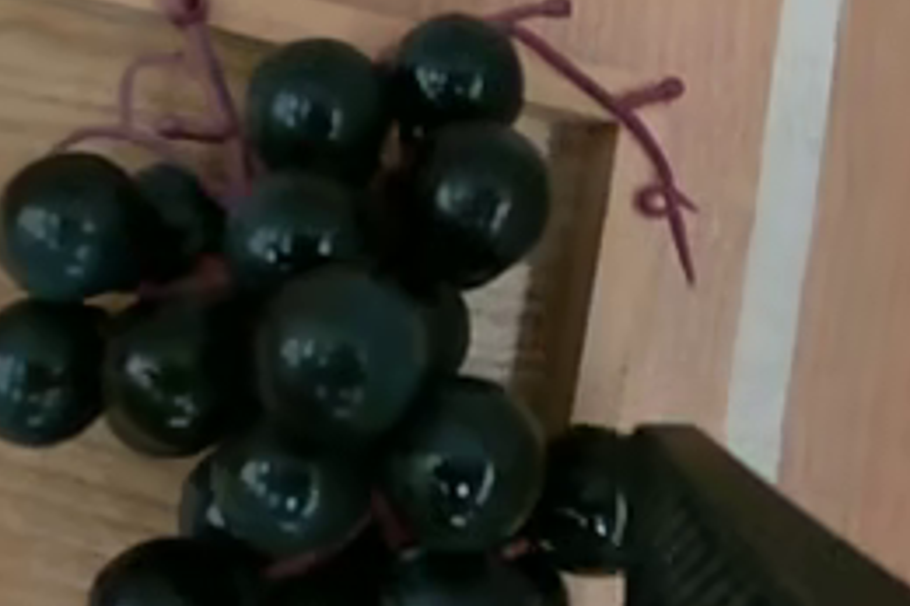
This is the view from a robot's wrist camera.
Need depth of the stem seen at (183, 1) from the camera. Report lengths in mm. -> 203 mm
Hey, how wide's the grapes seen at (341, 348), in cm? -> 2.1 cm
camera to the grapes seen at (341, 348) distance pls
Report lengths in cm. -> 16.0 cm
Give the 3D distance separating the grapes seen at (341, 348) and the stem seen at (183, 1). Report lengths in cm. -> 6.6 cm
